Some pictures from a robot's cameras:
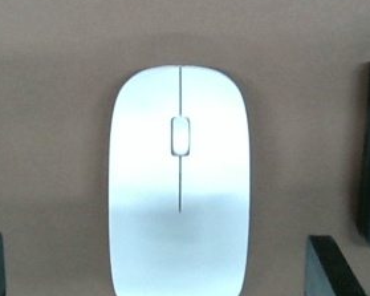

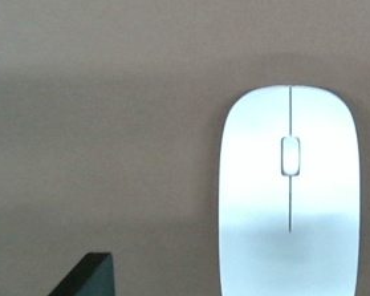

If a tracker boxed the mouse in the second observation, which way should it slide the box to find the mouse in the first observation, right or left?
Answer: left
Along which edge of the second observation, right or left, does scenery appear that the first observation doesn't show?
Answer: left
